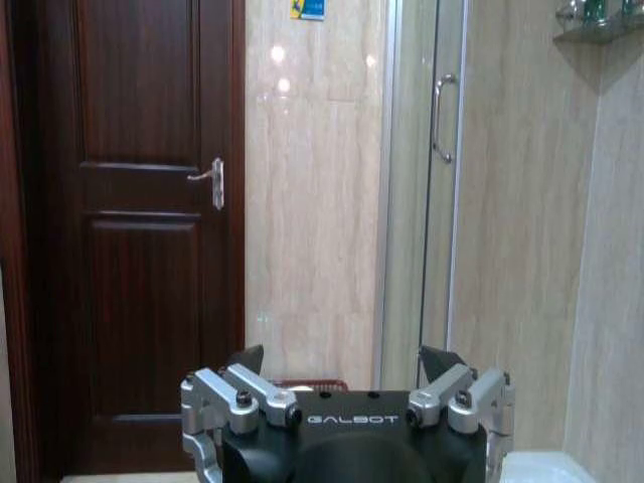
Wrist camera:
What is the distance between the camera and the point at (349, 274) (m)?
1.27

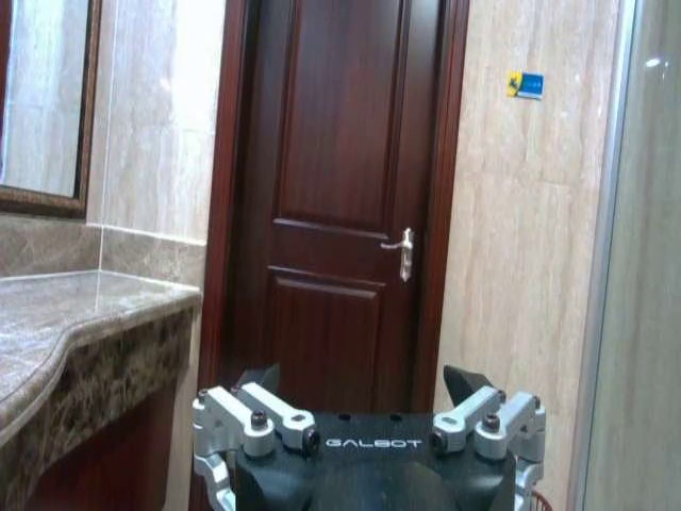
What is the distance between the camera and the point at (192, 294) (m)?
1.10

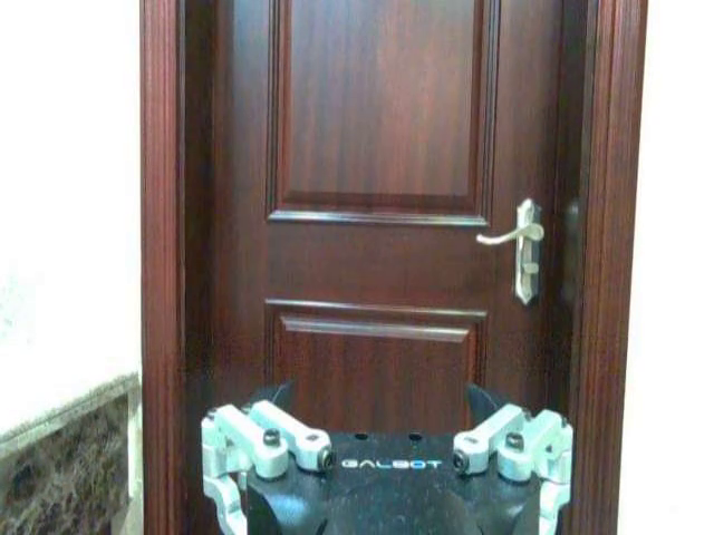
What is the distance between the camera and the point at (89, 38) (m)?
0.66

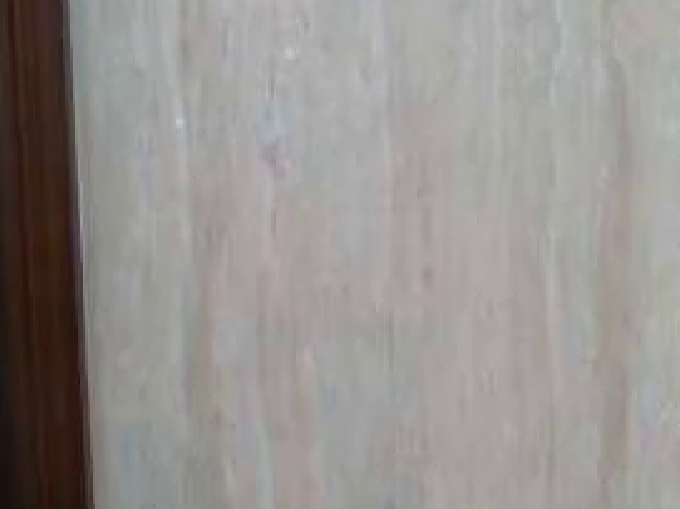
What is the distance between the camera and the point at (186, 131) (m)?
0.65

